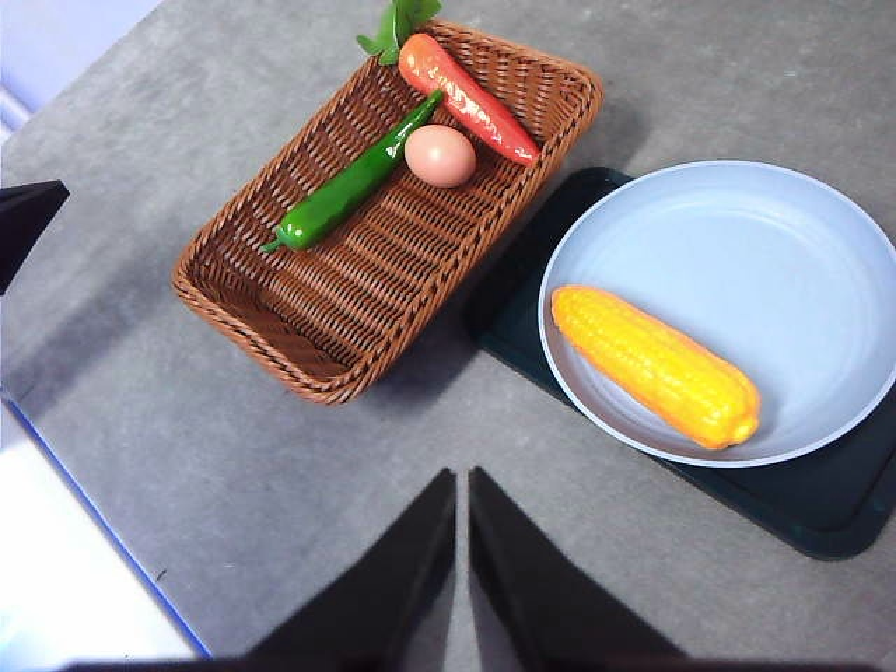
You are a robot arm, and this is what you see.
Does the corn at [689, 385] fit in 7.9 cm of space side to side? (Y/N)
Y
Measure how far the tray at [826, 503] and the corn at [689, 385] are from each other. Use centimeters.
Straight line: 9.2 cm.
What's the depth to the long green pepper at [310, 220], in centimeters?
Maybe 46.6 cm.
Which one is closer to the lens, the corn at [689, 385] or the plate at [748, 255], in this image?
The corn is the nearer one.
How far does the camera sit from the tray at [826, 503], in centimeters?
Estimated at 32.7 cm.
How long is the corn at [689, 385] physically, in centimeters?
Looks like 13.3 cm.
